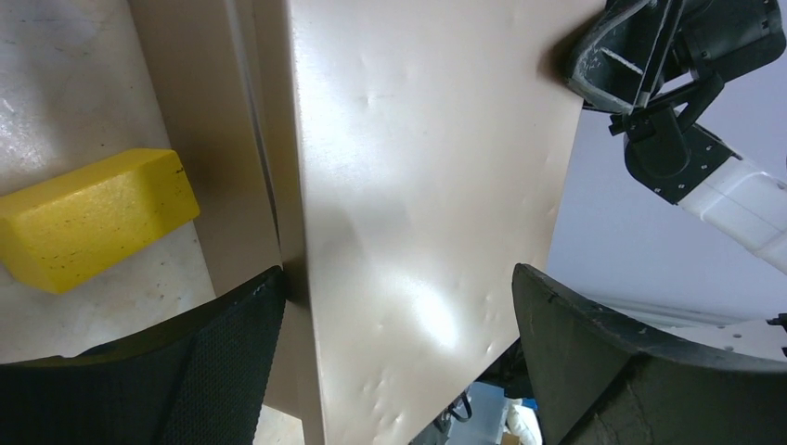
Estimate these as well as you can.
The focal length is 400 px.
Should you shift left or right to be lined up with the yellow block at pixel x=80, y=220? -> Left.
